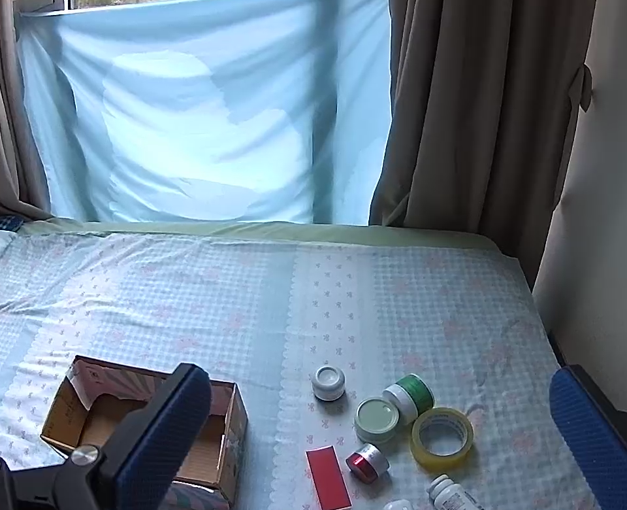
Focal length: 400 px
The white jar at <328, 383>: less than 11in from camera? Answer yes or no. no
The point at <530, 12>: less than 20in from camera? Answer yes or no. no
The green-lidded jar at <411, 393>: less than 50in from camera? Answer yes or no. yes
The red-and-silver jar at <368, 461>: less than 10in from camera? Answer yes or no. no
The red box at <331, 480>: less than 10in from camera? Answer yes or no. no
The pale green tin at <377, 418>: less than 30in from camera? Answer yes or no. yes
